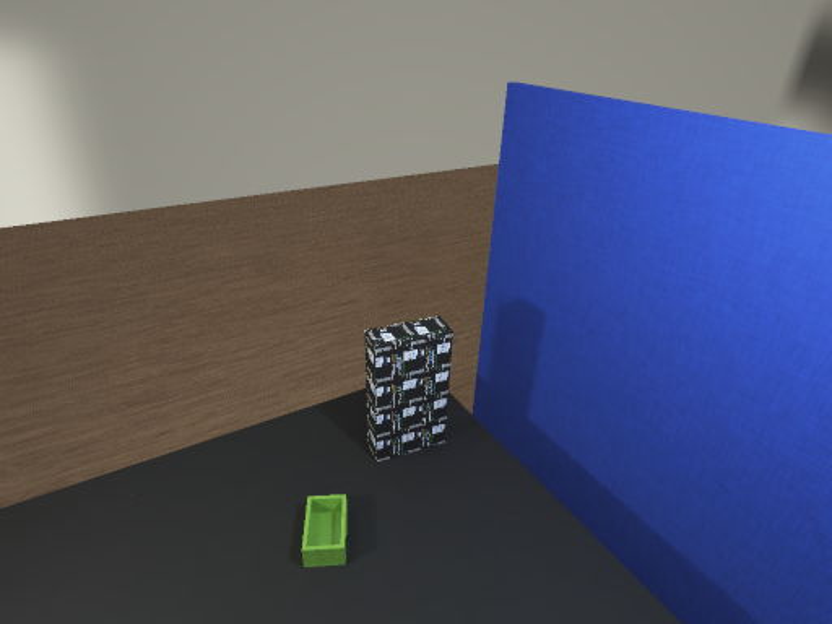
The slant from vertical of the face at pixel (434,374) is 0°.
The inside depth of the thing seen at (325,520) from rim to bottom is 3.1 cm.
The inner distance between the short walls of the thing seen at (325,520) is 8.1 cm.
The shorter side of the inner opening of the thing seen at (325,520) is 4.7 cm.
